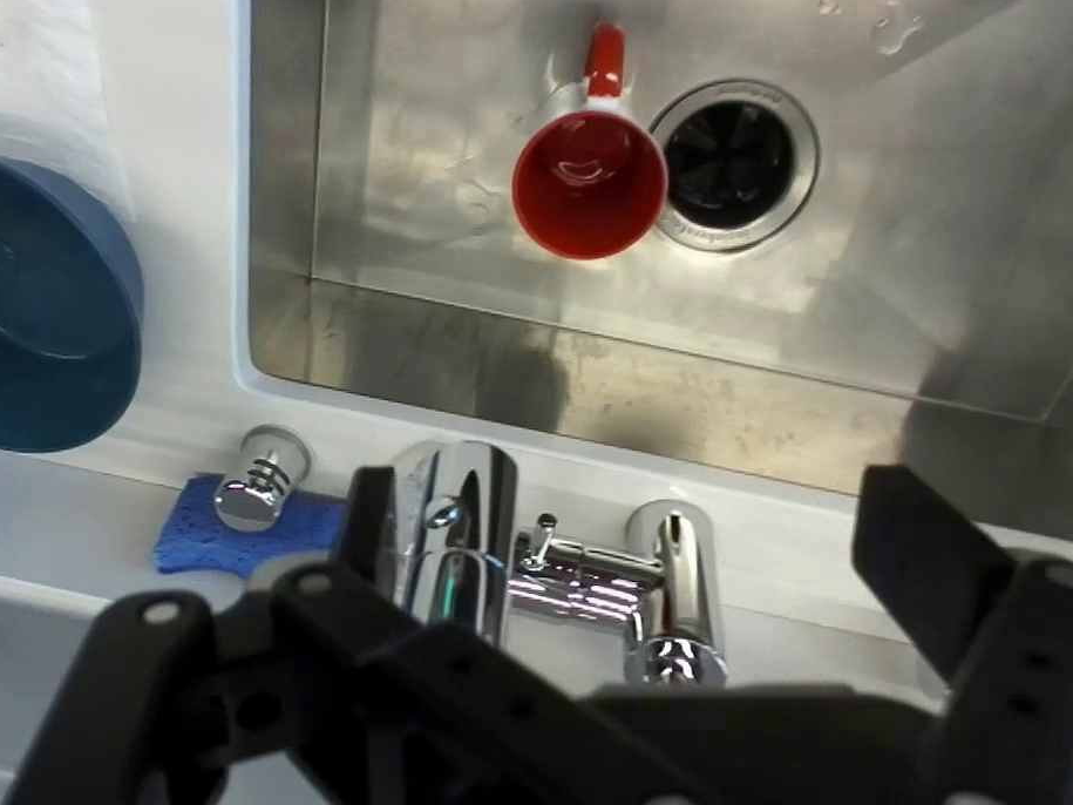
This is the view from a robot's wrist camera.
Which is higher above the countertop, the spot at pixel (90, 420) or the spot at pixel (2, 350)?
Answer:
The spot at pixel (90, 420)
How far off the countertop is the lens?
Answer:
About 0.425 meters
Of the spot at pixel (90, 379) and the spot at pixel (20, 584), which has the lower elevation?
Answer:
The spot at pixel (90, 379)
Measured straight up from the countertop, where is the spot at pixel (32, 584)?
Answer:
About 0.103 meters
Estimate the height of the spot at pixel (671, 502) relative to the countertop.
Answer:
About 0.000 meters
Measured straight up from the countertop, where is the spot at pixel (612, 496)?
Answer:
About 0.000 meters
